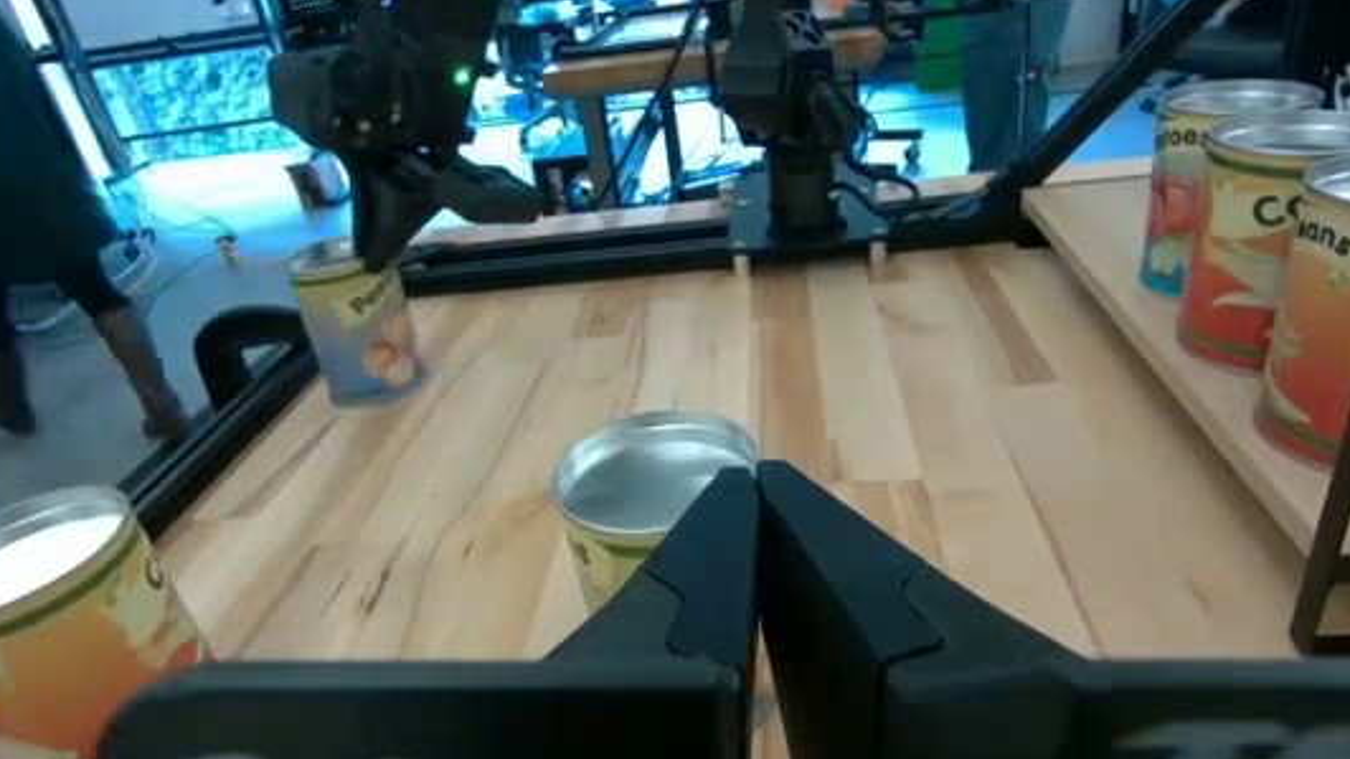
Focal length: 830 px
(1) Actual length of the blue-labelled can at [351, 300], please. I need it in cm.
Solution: 10.8cm
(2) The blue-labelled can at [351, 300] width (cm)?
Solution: 6.3cm
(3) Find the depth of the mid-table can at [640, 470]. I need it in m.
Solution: 0.268m
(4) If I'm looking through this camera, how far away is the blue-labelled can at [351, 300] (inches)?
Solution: 20.2in
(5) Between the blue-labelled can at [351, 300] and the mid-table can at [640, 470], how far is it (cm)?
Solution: 31.8cm
